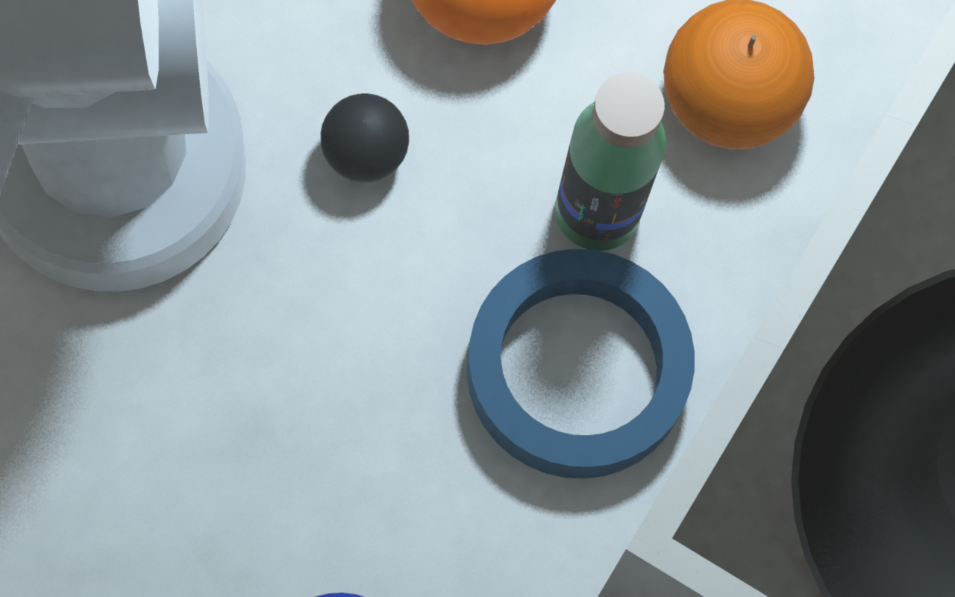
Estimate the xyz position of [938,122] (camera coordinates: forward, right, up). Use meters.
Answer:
(1.095, 0.230, 0.088)

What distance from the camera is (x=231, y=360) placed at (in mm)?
1043

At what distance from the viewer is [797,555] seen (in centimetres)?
102.5

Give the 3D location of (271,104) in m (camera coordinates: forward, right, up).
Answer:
(1.083, -0.101, 0.095)

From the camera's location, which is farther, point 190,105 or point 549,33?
point 549,33

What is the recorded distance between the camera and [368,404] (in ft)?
3.411

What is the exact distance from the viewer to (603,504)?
3.382ft

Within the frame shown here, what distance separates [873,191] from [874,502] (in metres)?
0.164

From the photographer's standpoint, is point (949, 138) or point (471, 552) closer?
point (471, 552)

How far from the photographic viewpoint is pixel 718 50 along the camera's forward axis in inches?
40.69

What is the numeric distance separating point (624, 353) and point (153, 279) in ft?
0.745

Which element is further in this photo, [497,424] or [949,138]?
[949,138]

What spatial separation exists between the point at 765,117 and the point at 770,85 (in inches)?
0.63

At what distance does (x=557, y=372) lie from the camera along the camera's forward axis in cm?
104.9

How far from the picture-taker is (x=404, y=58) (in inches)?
43.09

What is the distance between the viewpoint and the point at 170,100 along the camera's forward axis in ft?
2.890

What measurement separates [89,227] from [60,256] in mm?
19
